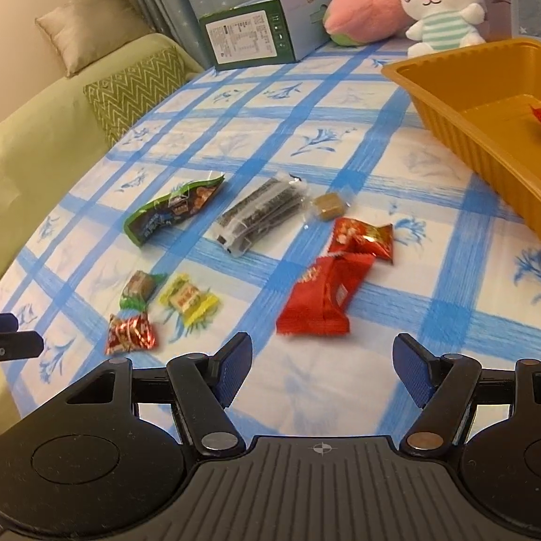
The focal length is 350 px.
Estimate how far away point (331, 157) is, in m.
0.340
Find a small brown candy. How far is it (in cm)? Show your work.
Pixel: (327, 207)
Edges: (316, 211), (344, 201)
Size in the image = √((344 − 316)² + (211 − 201)²) = 30 px
True size ≈ 2.4 cm
Distance = focal length × true size ÷ size in the image = 350 × 2.4 ÷ 30 = 28.0 cm
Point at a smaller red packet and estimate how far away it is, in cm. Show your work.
Pixel: (363, 236)
Edges: (332, 233), (393, 244)
Size in the image = √((393 − 332)² + (244 − 233)²) = 62 px
True size ≈ 4.5 cm
Distance = focal length × true size ÷ size in the image = 350 × 4.5 ÷ 62 = 25.4 cm
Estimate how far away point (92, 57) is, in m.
1.054
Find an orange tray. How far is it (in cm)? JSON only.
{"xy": [473, 137], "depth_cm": 20.7}
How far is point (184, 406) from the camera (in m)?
0.068
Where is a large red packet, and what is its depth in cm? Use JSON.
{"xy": [329, 292], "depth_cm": 20.6}
